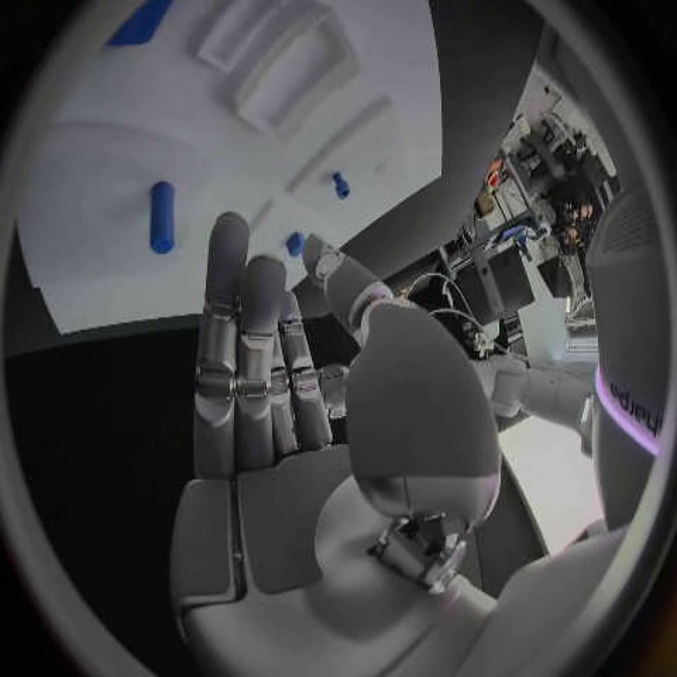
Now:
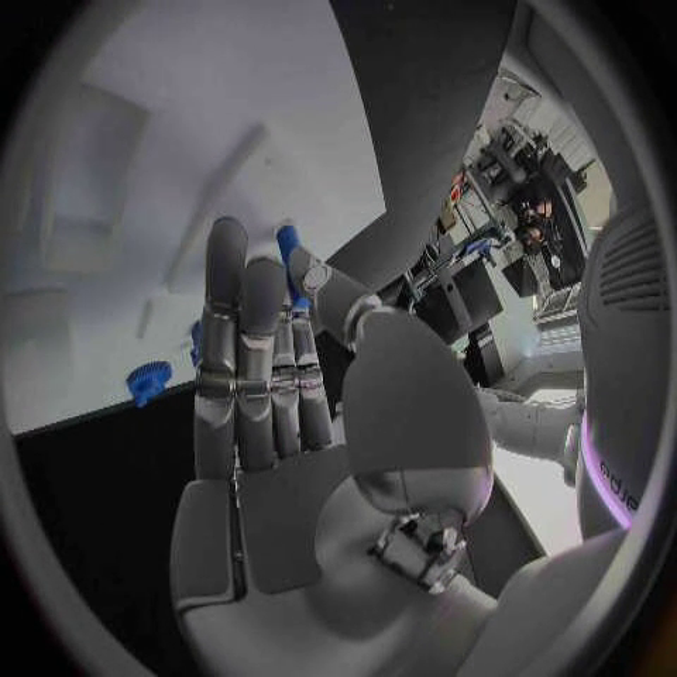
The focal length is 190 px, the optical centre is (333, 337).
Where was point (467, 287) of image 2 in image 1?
[501, 273]
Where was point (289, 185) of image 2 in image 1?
[389, 139]
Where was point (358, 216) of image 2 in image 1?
[422, 175]
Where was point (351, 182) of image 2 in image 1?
[423, 147]
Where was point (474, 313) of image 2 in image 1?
[507, 300]
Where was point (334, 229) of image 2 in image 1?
[404, 181]
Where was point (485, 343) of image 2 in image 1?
[514, 340]
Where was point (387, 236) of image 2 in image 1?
[437, 199]
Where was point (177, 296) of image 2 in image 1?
[288, 203]
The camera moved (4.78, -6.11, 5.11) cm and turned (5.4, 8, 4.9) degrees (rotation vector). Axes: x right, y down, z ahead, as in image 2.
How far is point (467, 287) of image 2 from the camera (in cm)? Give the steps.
Match in image 1: (501, 273)
Lens distortion: too large to triangulate
Estimated depth: about 93.6 cm
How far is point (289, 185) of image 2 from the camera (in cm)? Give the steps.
Match in image 1: (389, 139)
Lens distortion: too large to triangulate
Estimated depth: about 10.5 cm
